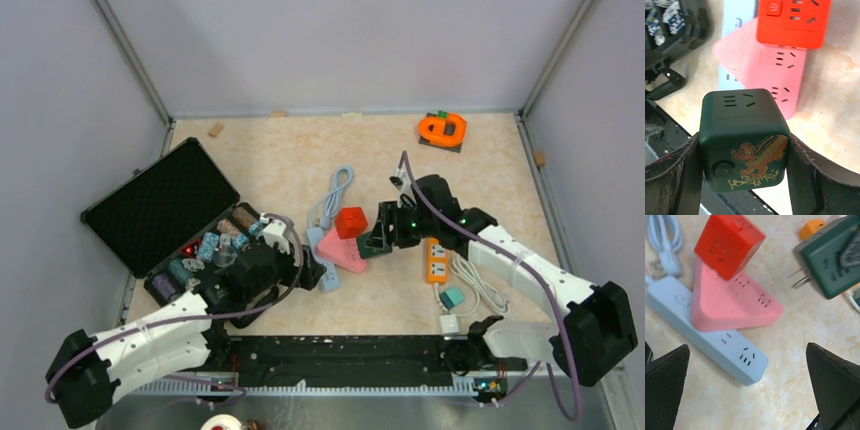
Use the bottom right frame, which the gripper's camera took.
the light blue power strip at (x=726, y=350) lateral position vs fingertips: left: 1.1 inches
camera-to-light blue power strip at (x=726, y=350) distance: 9.2 inches
